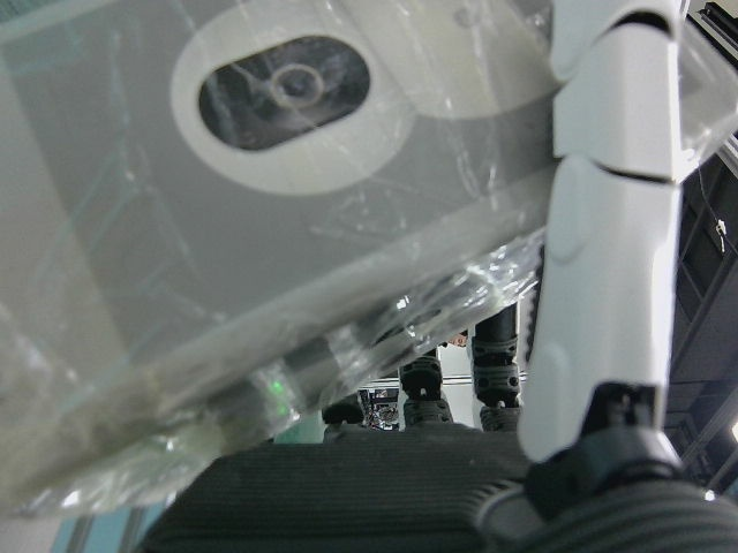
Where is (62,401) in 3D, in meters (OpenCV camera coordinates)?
(-0.057, 0.022, 0.099)

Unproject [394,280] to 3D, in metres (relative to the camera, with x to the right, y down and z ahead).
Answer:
(0.005, 0.000, 0.106)

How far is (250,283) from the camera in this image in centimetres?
10.3

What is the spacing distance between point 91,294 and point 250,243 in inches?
1.26

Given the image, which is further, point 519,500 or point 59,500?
point 59,500

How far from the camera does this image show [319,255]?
0.10 m

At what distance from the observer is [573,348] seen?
0.295 feet

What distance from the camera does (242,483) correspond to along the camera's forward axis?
102 millimetres

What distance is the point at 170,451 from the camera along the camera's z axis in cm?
13.8

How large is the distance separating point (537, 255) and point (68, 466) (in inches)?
4.75

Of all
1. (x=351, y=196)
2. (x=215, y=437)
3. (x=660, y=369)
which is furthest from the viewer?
(x=215, y=437)

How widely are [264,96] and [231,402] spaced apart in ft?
0.24

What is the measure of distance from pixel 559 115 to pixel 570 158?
0.01 metres

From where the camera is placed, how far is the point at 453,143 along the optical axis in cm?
11.4

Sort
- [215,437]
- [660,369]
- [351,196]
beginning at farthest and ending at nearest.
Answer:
[215,437], [351,196], [660,369]

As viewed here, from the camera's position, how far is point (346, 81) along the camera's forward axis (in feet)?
0.39

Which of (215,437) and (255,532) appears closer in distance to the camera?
(255,532)

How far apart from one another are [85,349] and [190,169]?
4.0 cm

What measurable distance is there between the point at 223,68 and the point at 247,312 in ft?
0.18

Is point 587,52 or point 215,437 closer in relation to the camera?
point 587,52

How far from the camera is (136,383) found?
99mm

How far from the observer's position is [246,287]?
0.339ft

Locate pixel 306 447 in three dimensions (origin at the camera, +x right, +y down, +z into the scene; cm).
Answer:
(-1.4, 3.6, 11.4)
